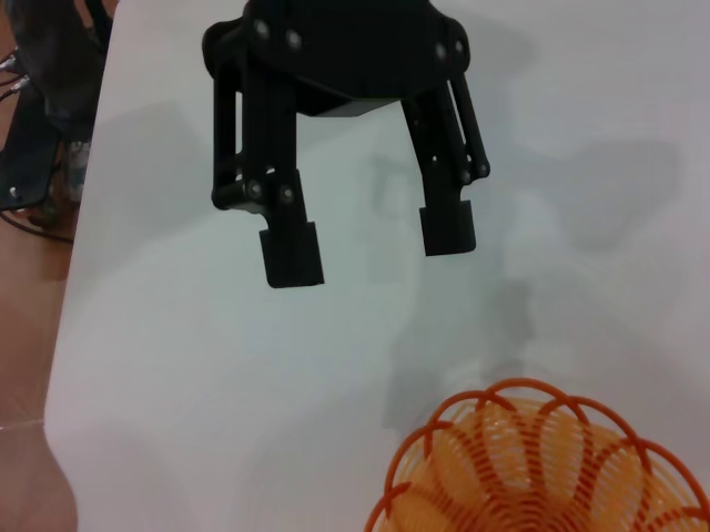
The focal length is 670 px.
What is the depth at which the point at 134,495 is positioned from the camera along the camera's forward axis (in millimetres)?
307

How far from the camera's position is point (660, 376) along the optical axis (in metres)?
0.330

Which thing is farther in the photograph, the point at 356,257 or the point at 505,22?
the point at 505,22

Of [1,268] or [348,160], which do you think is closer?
[348,160]

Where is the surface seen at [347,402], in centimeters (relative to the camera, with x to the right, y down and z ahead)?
(-0.7, 6.6, 32.7)

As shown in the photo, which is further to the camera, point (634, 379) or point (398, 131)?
point (398, 131)

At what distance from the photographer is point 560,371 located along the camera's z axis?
334 millimetres

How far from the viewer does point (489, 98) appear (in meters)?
0.452

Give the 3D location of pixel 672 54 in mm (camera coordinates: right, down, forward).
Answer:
(215, -149, 471)

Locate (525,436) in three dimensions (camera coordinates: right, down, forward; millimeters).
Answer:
(65, 68, 271)

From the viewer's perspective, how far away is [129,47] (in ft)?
1.665

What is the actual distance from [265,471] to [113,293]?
5.47 inches

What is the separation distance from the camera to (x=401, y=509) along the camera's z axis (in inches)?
9.74

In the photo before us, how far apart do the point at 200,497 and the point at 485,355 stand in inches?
5.96

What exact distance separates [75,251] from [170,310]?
7.9cm

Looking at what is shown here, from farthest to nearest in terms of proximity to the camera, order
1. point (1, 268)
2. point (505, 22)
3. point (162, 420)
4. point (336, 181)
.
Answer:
point (1, 268) → point (505, 22) → point (336, 181) → point (162, 420)

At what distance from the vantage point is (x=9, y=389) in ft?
4.044

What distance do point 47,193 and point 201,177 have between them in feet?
3.733

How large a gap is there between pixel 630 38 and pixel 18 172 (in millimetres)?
1322

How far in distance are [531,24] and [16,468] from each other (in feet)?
3.536

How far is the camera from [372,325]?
1.155 feet

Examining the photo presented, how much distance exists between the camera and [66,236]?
142.6cm

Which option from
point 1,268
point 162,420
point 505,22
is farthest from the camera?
point 1,268
